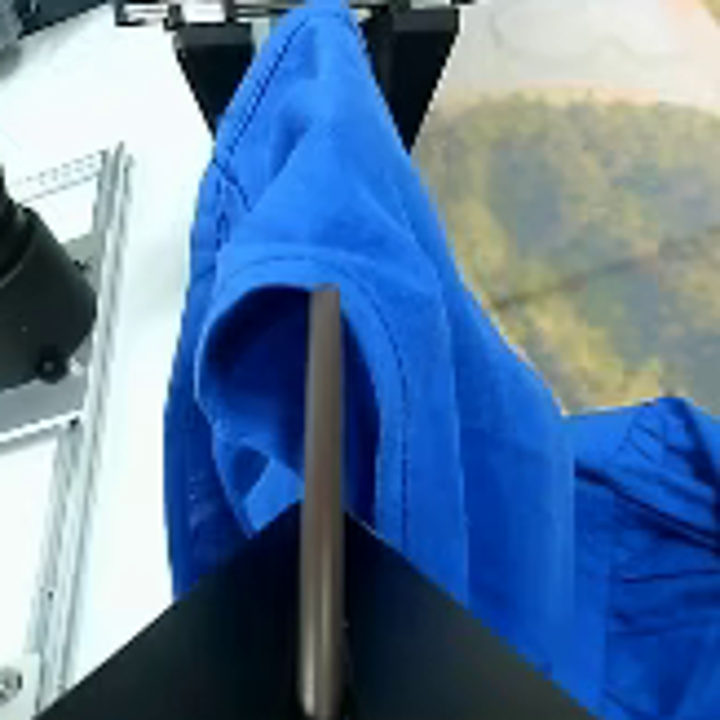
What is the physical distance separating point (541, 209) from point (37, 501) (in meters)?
0.351

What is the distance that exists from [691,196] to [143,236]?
15.31 inches

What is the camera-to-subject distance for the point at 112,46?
1.013 metres

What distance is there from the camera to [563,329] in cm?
55.7

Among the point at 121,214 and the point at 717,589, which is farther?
the point at 121,214

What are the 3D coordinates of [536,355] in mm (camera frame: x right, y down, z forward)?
(94, -2, 550)

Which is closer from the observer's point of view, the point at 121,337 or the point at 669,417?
the point at 669,417

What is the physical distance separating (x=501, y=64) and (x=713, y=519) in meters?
0.415

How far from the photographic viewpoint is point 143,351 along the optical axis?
0.666 m

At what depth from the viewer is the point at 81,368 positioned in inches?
25.75

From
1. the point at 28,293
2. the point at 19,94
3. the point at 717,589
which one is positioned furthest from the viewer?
the point at 19,94

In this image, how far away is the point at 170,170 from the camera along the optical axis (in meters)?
0.814

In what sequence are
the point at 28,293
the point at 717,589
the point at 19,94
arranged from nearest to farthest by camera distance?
the point at 717,589 < the point at 28,293 < the point at 19,94

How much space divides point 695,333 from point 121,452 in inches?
13.03

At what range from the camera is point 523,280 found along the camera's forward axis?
0.594 meters

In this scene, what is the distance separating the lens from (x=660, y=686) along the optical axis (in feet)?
1.352

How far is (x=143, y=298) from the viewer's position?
2.321 feet

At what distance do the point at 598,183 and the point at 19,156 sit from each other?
0.546 meters

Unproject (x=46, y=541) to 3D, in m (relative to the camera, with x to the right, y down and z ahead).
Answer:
(-0.180, 0.104, 0.570)

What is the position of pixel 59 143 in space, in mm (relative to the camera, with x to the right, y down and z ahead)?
(-270, -195, 913)

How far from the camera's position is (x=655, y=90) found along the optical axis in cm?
66.9

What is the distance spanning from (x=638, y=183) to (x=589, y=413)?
17.6 cm

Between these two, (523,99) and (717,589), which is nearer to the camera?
(717,589)
